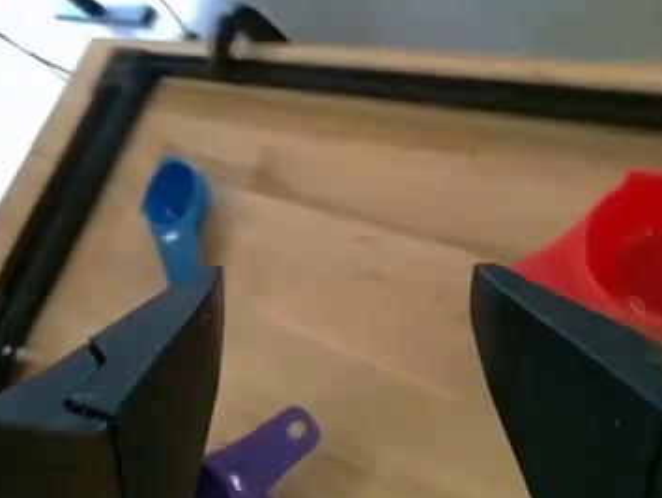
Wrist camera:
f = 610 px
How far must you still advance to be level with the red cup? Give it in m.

0.188 m

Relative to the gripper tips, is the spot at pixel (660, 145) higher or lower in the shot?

higher

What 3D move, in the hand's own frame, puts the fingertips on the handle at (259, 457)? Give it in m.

left by 0.033 m, down by 0.213 m, forward by 0.175 m

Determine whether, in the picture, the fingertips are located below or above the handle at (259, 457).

above

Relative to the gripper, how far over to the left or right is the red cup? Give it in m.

right by 0.179 m

